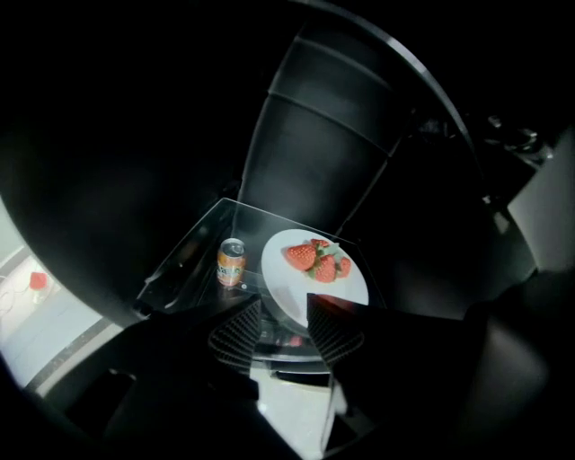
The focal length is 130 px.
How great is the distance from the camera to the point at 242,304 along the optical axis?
0.080 m

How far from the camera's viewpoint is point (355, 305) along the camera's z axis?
0.068m

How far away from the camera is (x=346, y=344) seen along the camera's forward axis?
5.3 cm

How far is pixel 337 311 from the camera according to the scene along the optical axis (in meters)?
0.064

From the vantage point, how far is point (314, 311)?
89mm

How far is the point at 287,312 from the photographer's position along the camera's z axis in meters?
0.119

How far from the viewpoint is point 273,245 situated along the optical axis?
5.88 inches

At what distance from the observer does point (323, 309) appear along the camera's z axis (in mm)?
75
